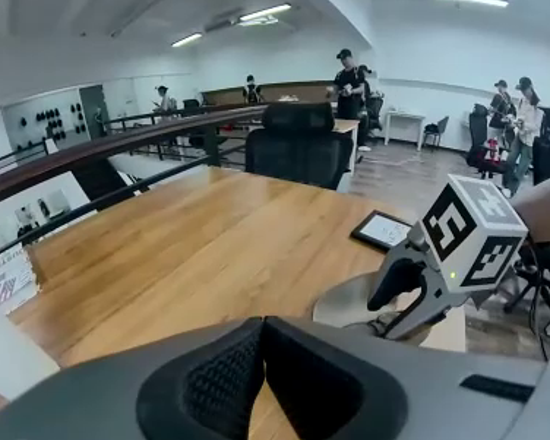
(1) Need depth of the spot at (125, 143) from the camera. In meters, please.
Solution: ~0.746 m
(2) Would the spot at (351, 180) be more than 2 m from the camera in this shot?
Solution: yes
(3) The spot at (261, 272) and the spot at (196, 176): distance (meters)?
Solution: ~0.675 m
(4) The spot at (123, 151) — depth (meters)?
Solution: ~0.762 m
(5) What's the z-distance of the spot at (196, 176) from the camera (meters)?
Solution: ~0.939 m
(6) Between the spot at (261, 272) and the spot at (290, 82), which is at greater depth?
Solution: the spot at (290, 82)
(7) Please report the distance between the lens and the spot at (283, 259). In meters, please.
Solution: ~0.462 m
(8) how far away is the spot at (125, 143) from the spot at (290, 82)
In meters, please.
Solution: ~5.456 m
